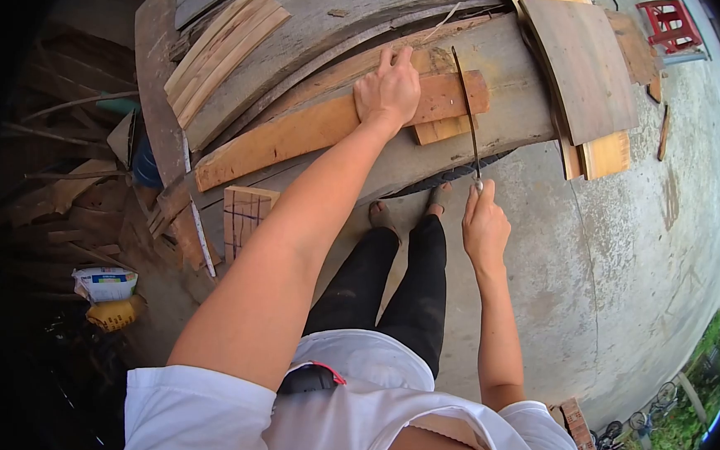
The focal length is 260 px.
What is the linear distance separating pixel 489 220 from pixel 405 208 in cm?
79.7

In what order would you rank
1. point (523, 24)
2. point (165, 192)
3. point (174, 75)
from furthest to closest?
point (165, 192) > point (174, 75) > point (523, 24)

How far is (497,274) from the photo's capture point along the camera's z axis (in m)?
0.329

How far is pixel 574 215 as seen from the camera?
970 mm

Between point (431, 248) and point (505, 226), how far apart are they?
0.403 m

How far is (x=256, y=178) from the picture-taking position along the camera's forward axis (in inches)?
17.98

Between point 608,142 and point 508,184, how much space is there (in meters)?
0.711

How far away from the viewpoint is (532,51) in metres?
0.315

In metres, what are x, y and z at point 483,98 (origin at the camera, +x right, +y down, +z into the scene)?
(0.180, -0.188, 0.312)

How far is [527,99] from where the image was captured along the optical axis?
0.358 meters

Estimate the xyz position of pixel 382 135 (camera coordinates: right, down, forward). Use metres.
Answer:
(0.026, -0.108, 0.294)

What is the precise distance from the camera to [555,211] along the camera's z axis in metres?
0.995

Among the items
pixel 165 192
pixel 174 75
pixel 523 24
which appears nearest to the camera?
pixel 523 24

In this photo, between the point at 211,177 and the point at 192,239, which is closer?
the point at 211,177

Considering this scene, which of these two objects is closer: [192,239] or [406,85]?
[406,85]

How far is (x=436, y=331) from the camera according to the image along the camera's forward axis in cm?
52.8

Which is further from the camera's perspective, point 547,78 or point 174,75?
point 174,75

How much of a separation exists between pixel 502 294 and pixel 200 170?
59.0 centimetres

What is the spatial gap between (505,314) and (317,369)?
0.921 ft

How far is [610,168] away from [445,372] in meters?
1.661

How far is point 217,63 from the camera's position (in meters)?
0.375

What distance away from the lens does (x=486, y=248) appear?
0.333m

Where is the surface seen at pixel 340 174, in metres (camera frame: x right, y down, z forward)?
(-0.018, -0.046, 0.229)
